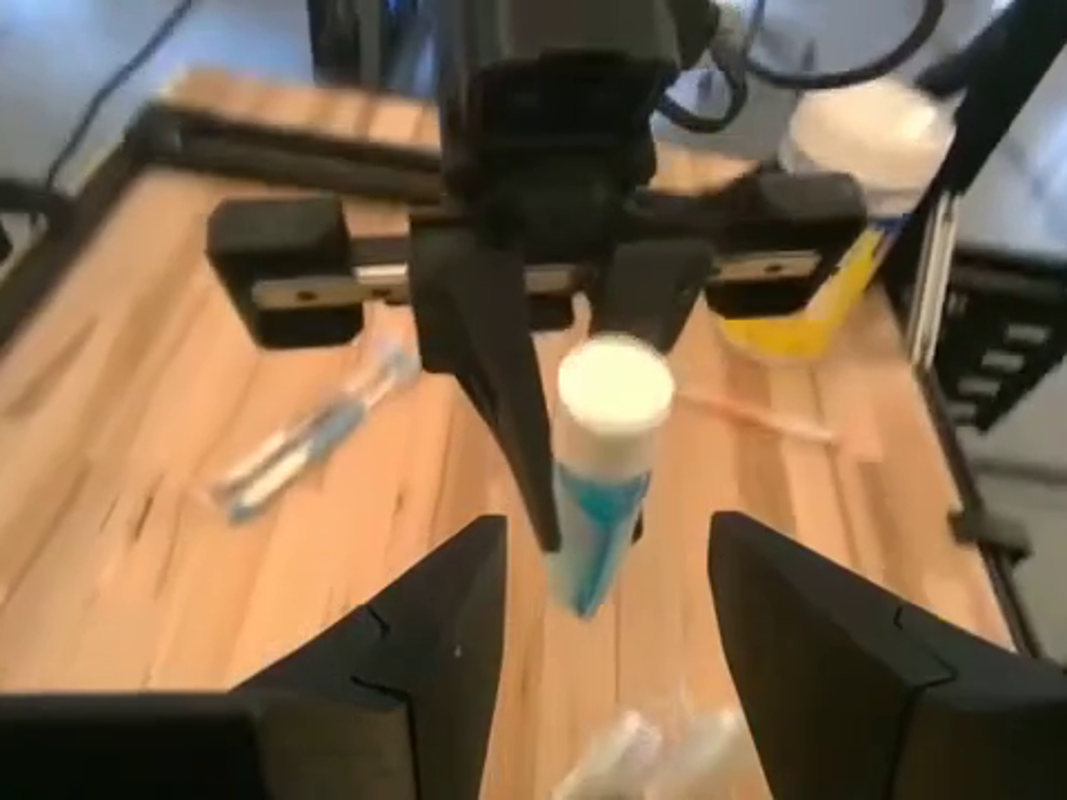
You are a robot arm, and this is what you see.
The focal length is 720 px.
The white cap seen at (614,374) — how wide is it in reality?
2.0 cm.
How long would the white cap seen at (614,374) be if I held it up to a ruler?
2.9 cm.
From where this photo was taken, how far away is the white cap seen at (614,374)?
13.9 cm.
